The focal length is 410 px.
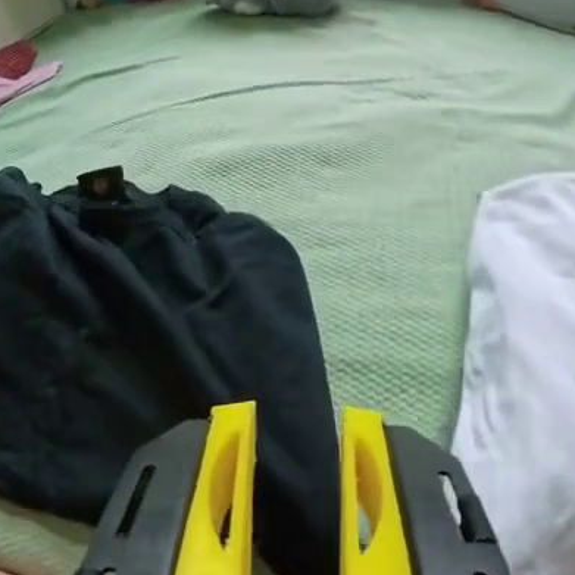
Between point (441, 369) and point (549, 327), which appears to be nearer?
point (549, 327)

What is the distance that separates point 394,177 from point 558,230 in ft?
0.778

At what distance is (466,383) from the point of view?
0.910 feet

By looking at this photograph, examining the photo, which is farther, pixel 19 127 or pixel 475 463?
pixel 19 127

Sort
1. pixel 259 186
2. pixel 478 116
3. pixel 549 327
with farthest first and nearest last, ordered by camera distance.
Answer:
pixel 478 116 → pixel 259 186 → pixel 549 327

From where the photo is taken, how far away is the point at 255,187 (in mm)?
528

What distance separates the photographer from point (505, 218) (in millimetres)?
370

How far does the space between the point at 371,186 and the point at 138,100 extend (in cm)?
53.3

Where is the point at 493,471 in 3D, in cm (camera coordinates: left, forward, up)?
(-12.7, 21.0, -10.4)

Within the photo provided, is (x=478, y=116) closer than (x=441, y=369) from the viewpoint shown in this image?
No

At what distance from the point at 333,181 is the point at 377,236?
11.8 cm

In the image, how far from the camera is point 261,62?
2.801 ft

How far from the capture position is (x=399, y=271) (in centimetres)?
41.1

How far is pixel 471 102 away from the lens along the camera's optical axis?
68.1cm

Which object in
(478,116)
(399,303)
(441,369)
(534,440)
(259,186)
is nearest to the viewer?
(534,440)

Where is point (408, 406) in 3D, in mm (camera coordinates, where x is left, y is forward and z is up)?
(-101, 321, -95)

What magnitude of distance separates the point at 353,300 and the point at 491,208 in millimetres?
171

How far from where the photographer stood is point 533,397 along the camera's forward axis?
226 millimetres

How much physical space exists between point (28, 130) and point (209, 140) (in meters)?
0.519

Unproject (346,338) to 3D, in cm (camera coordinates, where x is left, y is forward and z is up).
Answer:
(-5.3, 36.7, -4.5)

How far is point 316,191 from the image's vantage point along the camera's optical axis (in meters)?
0.515

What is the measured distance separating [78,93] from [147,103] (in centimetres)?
28.9

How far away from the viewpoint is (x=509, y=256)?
32.7 cm
